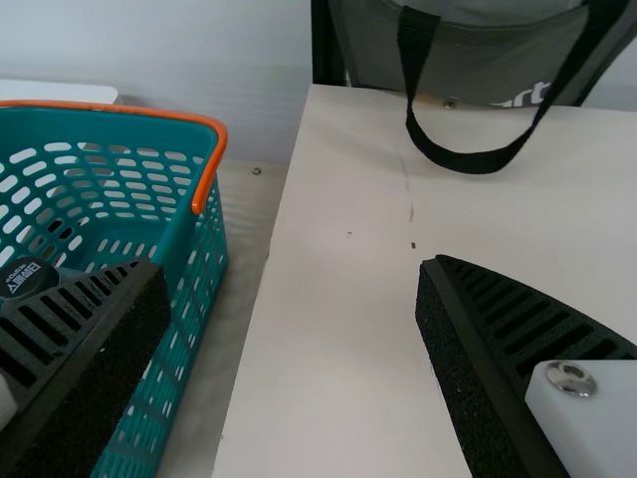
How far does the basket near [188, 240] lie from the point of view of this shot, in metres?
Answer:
0.320 m.
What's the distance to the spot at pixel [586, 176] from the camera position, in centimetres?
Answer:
39.7 cm.
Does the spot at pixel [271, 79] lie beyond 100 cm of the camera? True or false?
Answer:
False.
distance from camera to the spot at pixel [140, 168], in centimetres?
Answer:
44.7 cm.
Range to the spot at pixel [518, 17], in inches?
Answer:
19.8 in.
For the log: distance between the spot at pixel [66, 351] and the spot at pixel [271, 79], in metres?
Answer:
0.679 m.
